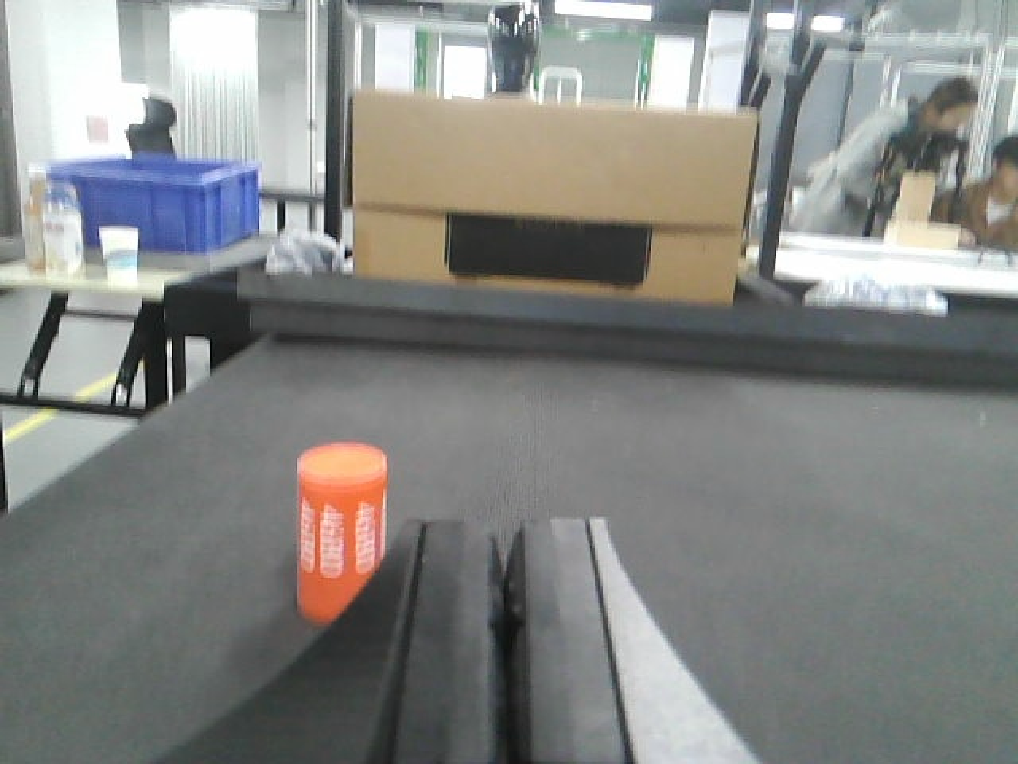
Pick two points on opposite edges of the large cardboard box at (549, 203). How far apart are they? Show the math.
True span: about 21.4 cm
Edges: (544, 288), (555, 106)
Span in pixels = sqrt((555 - 544)^2 + (288 - 106)^2) = 182 px
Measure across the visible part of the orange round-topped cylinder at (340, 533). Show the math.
True span: about 4.4 cm
Edges: (298, 533), (384, 533)
Span in pixels = 384 - 298 = 86 px
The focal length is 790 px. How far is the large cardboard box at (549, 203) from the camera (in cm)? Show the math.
Distance from the camera = focal length * true span / span in pixels = 790 * 21.4 / 182 = 92.9 cm
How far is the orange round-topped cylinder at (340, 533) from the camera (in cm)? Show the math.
Distance from the camera = focal length * true span / span in pixels = 790 * 4.4 / 86 = 40.4 cm
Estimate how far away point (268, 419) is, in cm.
70.9
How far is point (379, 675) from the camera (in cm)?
7.7
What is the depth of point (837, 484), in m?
0.628
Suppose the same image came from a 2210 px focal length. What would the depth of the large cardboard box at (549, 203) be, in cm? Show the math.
Distance from the camera = focal length * true span / span in pixels = 2210 * 21.4 / 182 = 259.9 cm
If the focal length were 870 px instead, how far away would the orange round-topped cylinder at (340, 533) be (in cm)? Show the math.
Distance from the camera = focal length * true span / span in pixels = 870 * 4.4 / 86 = 44.5 cm
